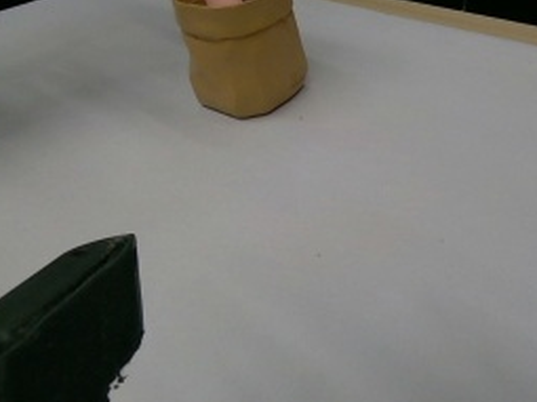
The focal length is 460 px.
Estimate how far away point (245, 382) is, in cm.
17.8
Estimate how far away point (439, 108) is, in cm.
31.4
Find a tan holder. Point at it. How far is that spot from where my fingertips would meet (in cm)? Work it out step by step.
Where the fingertips would meet: pixel (353, 250), depth: about 11.2 cm
Tan holder: pixel (241, 38), depth: about 28.1 cm
Forward = object depth - fingertip depth = 28.1 - 11.2 = 16.9 cm
Right of the fingertips: about -5.5 cm
Down from the fingertips: about -11.8 cm
Total distance = sqrt(forward^2 + right^2 + down^2) = sqrt(16.9^2 + (-5.5)^2 + (-11.8)^2) = 21.3 cm
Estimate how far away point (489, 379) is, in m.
0.171
